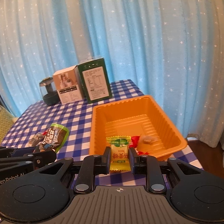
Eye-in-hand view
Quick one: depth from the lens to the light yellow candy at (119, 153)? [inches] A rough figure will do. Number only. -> 5
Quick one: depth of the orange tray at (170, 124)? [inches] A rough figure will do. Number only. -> 12
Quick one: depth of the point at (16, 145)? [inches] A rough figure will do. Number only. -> 18
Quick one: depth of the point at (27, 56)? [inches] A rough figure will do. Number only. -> 35
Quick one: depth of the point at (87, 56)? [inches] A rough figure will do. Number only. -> 31
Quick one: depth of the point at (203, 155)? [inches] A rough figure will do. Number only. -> 39
